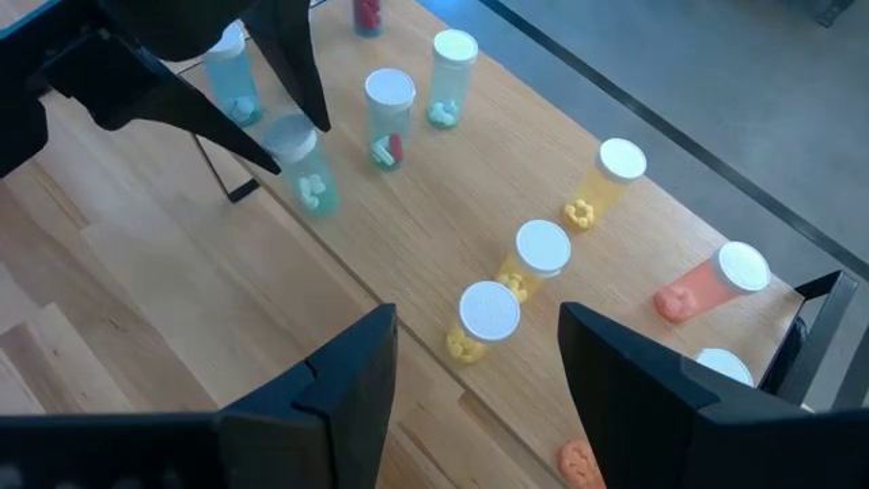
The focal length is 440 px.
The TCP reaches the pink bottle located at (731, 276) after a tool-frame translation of 12.8 cm to the right, 3.2 cm down and 9.6 cm forward.
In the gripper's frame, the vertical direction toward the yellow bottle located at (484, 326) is down.
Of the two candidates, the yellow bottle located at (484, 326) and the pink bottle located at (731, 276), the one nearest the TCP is the yellow bottle.
